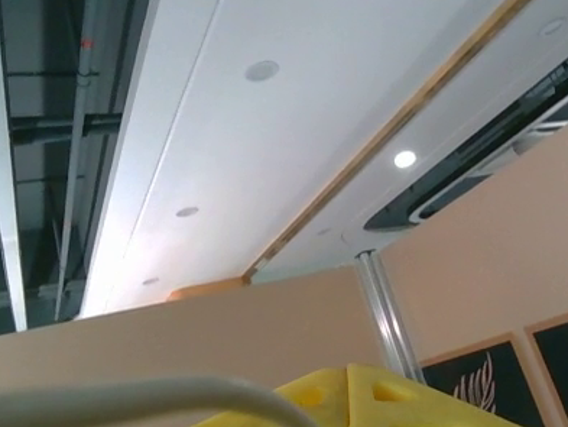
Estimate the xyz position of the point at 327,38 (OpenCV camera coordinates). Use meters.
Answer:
(0.178, -0.713, 2.291)

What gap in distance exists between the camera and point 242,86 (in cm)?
241.4

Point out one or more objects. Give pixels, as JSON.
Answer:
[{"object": "white cable", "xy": [61, 411]}]

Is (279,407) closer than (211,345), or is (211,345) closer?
(279,407)

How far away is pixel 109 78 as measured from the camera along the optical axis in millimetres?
3247

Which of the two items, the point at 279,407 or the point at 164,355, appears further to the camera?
the point at 164,355

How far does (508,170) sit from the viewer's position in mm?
719

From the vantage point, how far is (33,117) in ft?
8.572

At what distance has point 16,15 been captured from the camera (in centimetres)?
285.1

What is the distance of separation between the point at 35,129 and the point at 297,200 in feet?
5.834

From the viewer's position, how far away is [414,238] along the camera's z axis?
91.2 centimetres

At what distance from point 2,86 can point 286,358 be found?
1595mm

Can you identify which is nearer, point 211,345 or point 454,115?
point 211,345

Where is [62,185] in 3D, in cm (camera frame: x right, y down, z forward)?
(-161.5, -20.6, 432.9)

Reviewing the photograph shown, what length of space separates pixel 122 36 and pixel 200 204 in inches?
40.99

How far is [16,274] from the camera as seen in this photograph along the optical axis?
11.894 feet

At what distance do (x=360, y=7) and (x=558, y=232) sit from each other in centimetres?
171.2

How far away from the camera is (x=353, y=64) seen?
8.289 feet
